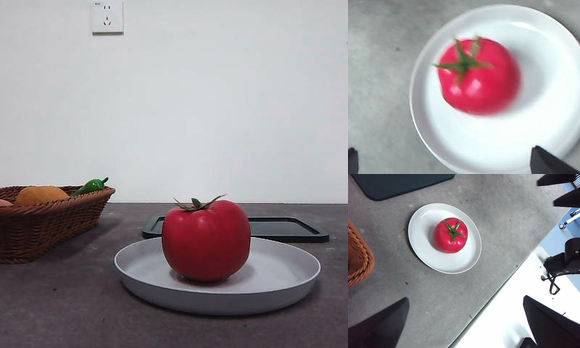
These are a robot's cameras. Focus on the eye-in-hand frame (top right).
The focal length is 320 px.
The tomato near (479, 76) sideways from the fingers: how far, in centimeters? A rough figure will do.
3 cm right to line up with the tomato near (479, 76).
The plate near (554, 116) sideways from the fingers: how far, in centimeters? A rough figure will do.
11 cm right to line up with the plate near (554, 116).
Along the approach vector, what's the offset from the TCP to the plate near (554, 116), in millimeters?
Close to 177 mm.
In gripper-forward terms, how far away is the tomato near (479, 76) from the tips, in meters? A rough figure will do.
Still 0.17 m.
